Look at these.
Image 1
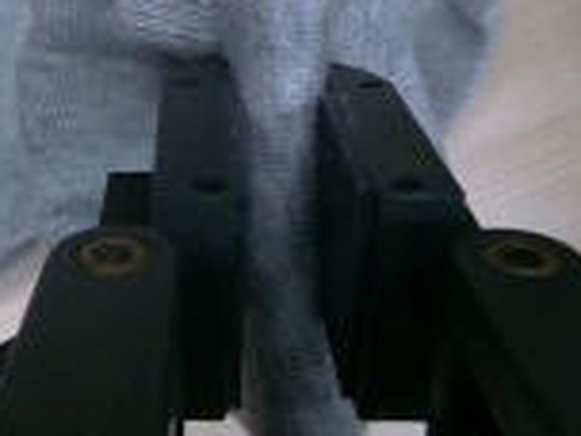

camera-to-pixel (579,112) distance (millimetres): 207
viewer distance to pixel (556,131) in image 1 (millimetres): 207
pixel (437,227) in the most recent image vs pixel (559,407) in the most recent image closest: pixel (559,407) in the most recent image
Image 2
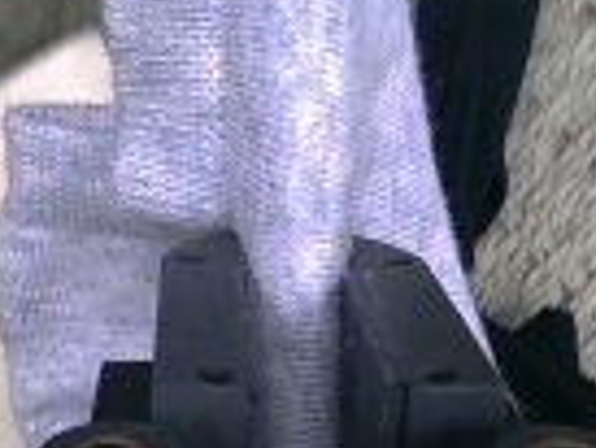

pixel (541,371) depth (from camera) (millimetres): 196
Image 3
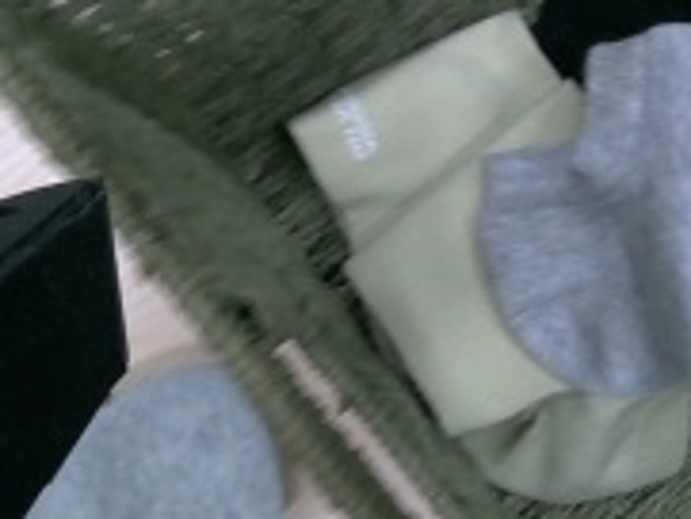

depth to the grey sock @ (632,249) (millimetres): 189
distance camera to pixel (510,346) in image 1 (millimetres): 63
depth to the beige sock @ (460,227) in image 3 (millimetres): 218
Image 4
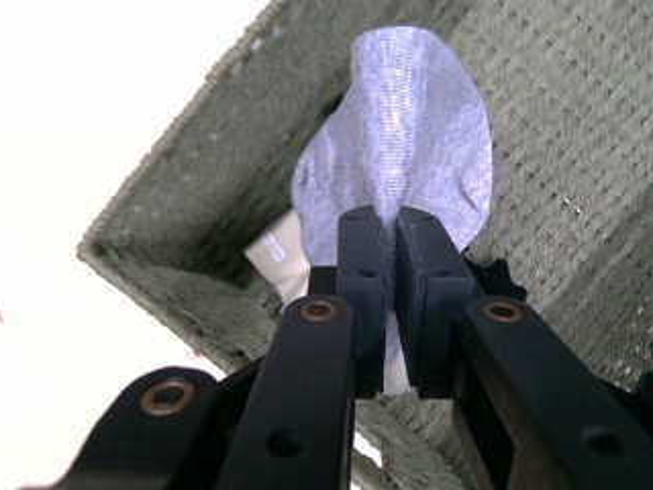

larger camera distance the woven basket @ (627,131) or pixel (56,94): pixel (56,94)
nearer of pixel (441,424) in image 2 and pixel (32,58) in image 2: pixel (441,424) in image 2
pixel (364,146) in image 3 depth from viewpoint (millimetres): 241
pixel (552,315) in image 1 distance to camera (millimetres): 67
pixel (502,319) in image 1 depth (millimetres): 66
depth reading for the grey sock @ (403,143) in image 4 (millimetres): 118
